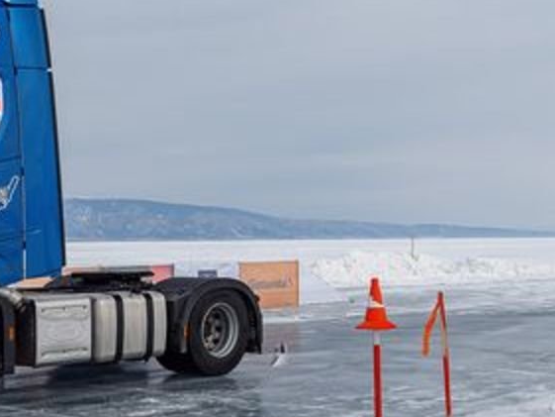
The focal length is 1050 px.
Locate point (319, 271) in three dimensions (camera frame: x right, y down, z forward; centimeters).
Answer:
(144, 221, 3653)

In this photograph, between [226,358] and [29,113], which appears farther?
[226,358]

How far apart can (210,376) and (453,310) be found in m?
11.9

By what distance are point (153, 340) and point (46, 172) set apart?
2.54m

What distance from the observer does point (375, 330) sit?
23.7ft

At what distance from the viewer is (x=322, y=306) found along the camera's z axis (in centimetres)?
2479

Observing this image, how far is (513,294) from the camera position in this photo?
29.0 metres

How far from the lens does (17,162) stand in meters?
10.1

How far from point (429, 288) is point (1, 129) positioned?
932 inches

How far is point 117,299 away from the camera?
37.8ft

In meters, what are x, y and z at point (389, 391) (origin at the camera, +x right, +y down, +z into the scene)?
(1.21, 1.98, 11.39)

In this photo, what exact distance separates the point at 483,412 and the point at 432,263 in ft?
104

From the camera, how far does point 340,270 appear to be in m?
37.1

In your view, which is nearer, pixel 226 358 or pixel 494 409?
pixel 494 409

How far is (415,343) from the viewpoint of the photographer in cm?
1676

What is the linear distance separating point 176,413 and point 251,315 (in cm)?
312

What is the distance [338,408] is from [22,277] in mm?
3331

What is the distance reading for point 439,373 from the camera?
12.9 m

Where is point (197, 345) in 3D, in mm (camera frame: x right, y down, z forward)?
(-943, 1602, 12276)

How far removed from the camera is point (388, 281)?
35.8 m
